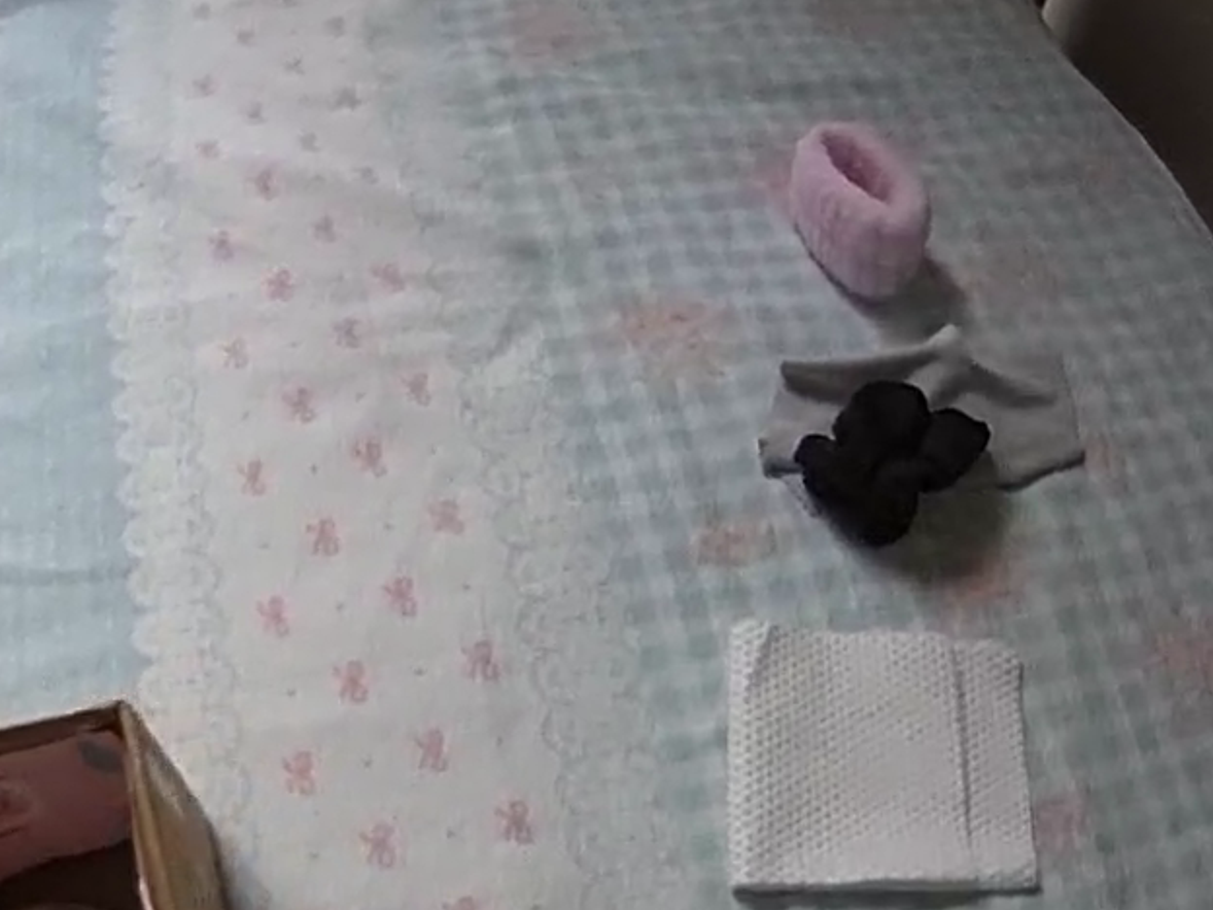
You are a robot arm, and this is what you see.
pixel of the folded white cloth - (873, 763)
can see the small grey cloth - Y
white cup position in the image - Not visible
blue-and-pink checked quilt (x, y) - (473, 306)
